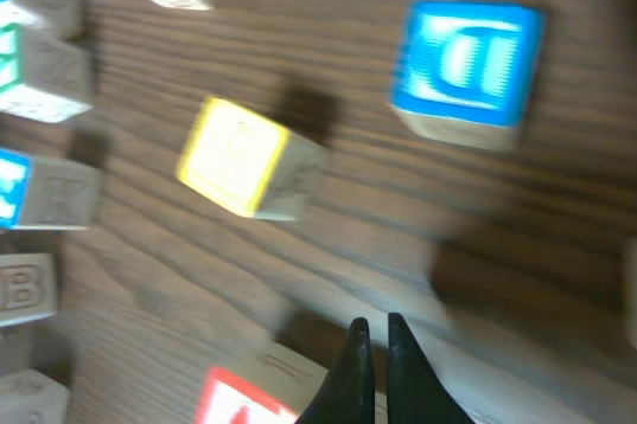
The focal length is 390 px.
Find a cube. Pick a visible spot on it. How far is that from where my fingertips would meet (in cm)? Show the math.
Where the fingertips would meet: pixel (365, 350), depth ≈ 9.5 cm
Cube: pixel (473, 40), depth ≈ 9.7 cm
Ahead = object depth − fingertip depth = 9.7 − 9.5 = 0.2 cm
Right of the fingertips ≈ 2.7 cm
Down from the fingertips ≈ -7.7 cm
Straight-line distance = √(ahead² + right² + down²) = √(0.2² + 2.7² + (-7.7)²) = 8.2 cm
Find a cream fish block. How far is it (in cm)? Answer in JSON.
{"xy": [29, 396], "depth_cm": 16.6}
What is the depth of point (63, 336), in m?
0.181
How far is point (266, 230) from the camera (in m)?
0.148
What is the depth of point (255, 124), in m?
0.116
